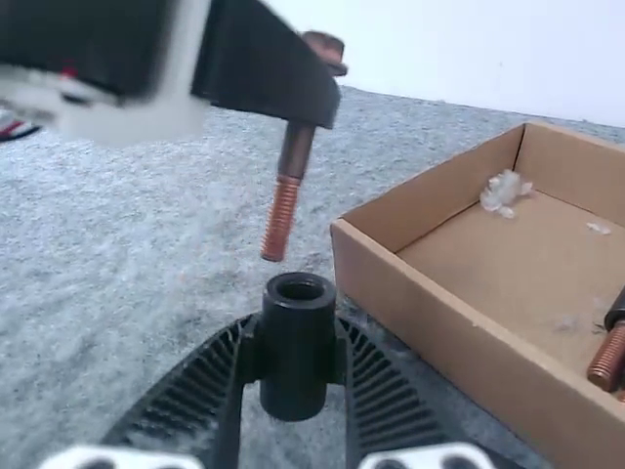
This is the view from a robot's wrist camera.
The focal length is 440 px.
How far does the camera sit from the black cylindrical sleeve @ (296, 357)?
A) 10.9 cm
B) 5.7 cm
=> A
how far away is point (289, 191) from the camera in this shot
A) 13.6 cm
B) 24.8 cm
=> A
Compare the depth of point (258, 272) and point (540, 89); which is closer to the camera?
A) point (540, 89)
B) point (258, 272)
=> B
